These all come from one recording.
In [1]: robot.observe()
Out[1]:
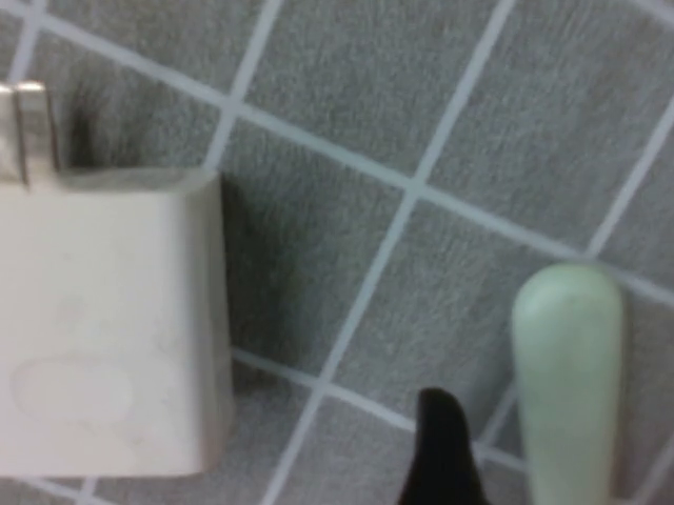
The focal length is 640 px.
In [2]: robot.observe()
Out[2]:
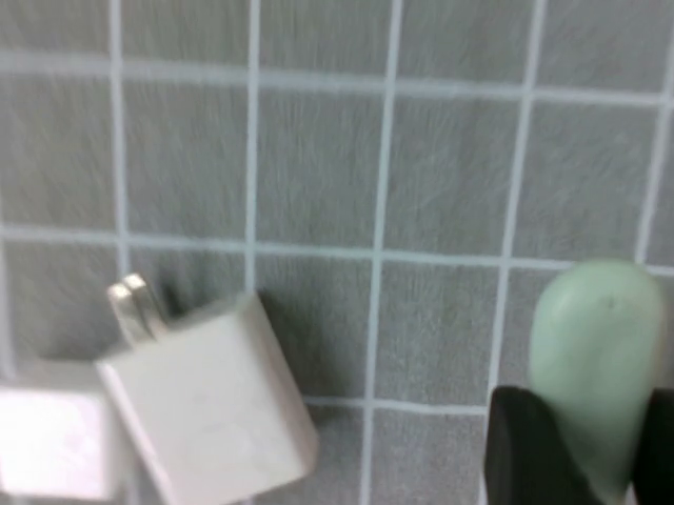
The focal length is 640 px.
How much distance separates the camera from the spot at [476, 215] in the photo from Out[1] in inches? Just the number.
5.1

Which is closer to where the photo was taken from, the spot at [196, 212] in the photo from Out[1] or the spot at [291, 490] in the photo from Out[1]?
spot at [196, 212] in the photo from Out[1]

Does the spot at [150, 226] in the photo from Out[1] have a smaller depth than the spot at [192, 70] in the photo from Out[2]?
yes

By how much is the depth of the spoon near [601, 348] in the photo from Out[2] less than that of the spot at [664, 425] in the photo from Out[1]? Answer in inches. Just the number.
1.1

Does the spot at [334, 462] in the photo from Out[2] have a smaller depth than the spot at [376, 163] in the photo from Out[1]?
no

